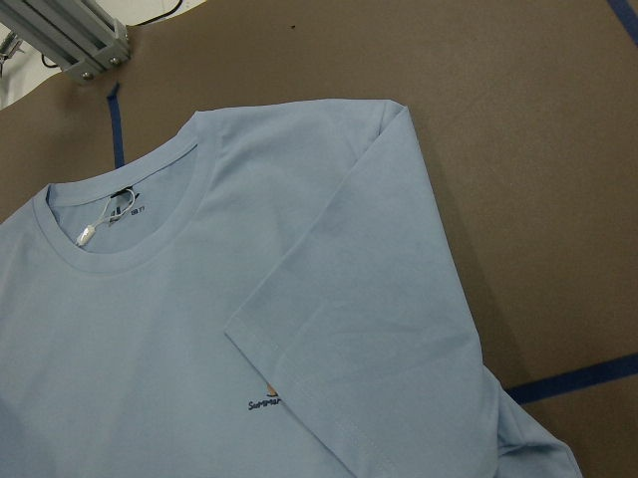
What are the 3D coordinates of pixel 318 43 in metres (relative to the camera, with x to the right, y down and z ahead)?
(-0.002, -0.159, 0.377)

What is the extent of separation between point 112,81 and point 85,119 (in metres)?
0.045

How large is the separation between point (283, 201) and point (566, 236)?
189 mm

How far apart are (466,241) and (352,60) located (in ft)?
0.564

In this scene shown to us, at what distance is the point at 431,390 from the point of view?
0.264 metres

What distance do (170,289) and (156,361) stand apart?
5.4 centimetres

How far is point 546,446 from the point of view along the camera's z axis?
0.786ft

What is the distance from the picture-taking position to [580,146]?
28.6 centimetres

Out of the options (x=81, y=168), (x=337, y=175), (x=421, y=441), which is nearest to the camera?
(x=421, y=441)

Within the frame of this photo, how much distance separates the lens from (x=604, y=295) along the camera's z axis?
0.258 metres

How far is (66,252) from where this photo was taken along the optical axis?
39.9 centimetres

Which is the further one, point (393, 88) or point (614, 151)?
point (393, 88)

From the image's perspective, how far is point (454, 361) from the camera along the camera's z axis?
263 mm

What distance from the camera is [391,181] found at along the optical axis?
12.31 inches

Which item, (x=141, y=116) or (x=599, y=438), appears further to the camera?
(x=141, y=116)

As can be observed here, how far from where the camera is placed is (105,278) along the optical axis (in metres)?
0.377

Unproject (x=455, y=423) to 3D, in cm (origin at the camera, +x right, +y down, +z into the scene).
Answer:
(7.4, 10.2, 25.3)

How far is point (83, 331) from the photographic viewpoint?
0.369 m

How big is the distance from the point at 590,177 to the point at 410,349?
15.1 centimetres

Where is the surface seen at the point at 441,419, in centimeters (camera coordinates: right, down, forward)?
(6.7, 10.2, 25.7)

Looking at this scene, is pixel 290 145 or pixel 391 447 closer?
pixel 391 447

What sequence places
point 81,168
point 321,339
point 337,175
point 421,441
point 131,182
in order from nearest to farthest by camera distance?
point 421,441, point 321,339, point 337,175, point 131,182, point 81,168

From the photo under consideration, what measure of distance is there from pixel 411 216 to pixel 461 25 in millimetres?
155
